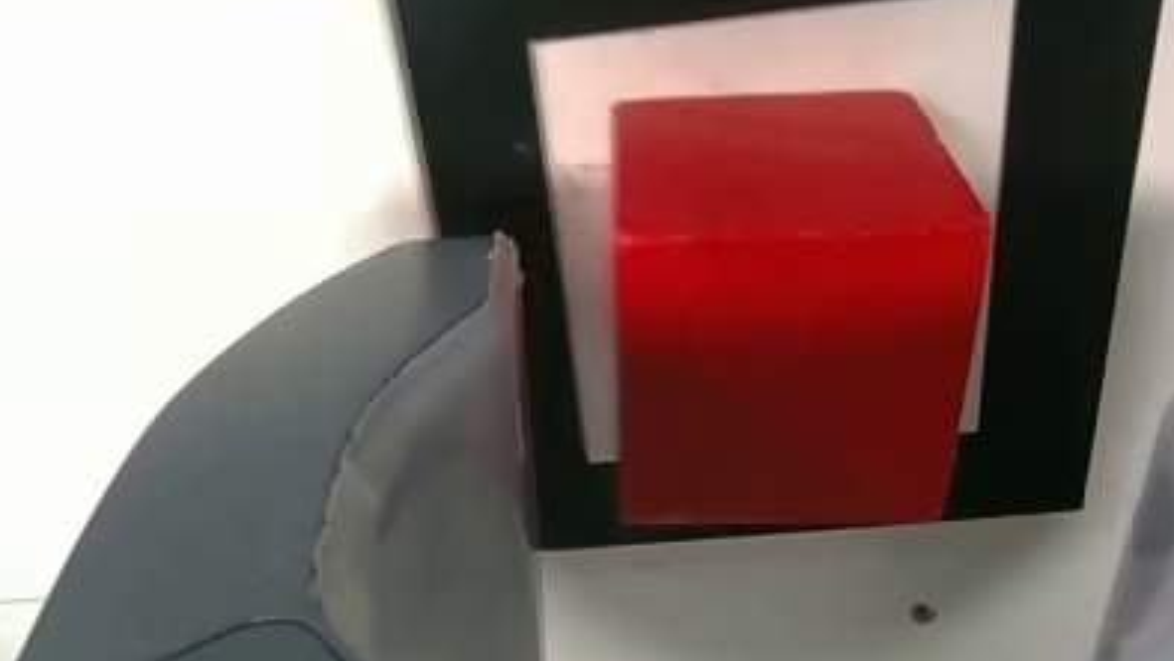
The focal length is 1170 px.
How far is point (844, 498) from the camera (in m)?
0.138
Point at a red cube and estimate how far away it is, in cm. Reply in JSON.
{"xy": [800, 263], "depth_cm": 12.2}
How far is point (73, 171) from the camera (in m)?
0.166
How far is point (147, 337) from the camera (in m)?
0.181
